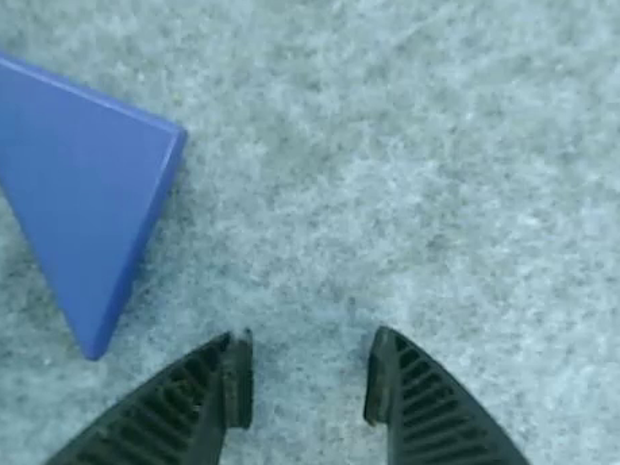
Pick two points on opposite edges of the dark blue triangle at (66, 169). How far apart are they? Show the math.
True size ≈ 3.0 cm
Endpoints: (8, 198), (165, 121)
Size in pixels = √((165 − 8)² + (198 − 121)²) = 175 px
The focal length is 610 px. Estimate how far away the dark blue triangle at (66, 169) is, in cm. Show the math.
Distance from the camera = focal length × true size ÷ size in pixels = 610 × 3.0 ÷ 175 = 10.5 cm
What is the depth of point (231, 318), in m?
0.119
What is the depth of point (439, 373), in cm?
10.2
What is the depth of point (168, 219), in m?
0.117
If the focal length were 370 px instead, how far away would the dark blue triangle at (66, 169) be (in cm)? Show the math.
Distance from the camera = focal length × true size ÷ size in pixels = 370 × 3.0 ÷ 175 = 6.3 cm
